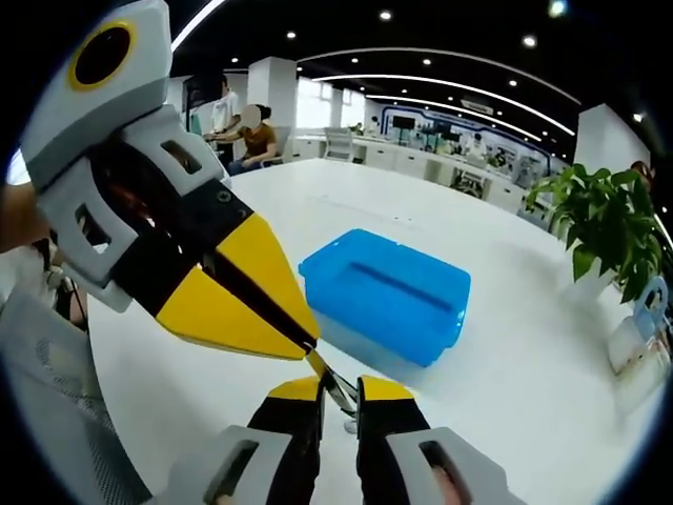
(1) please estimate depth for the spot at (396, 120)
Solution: Around 3889 mm
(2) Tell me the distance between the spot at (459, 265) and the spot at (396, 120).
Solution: Around 4818 mm
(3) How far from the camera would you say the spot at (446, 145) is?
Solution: Around 3954 mm
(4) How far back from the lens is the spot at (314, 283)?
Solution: Around 224 mm
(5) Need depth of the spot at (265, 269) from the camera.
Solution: Around 68 mm
